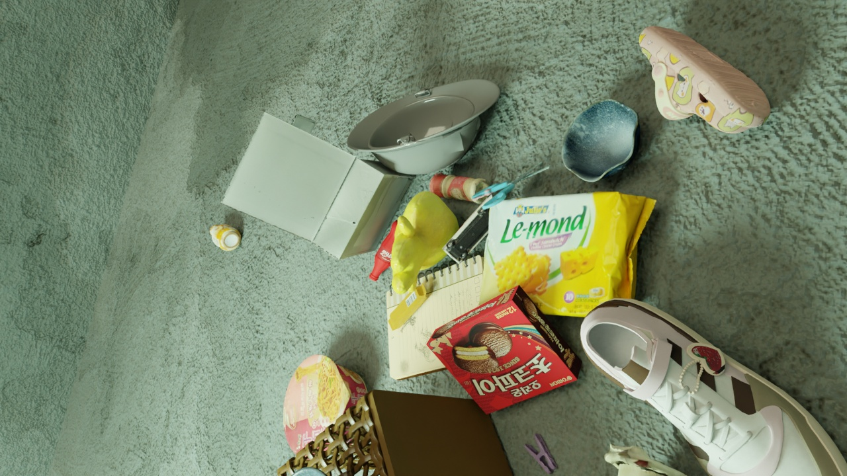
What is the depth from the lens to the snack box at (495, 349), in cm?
80.0
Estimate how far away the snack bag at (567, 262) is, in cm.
80.3
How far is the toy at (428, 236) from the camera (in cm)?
95.1
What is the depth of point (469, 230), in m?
0.917
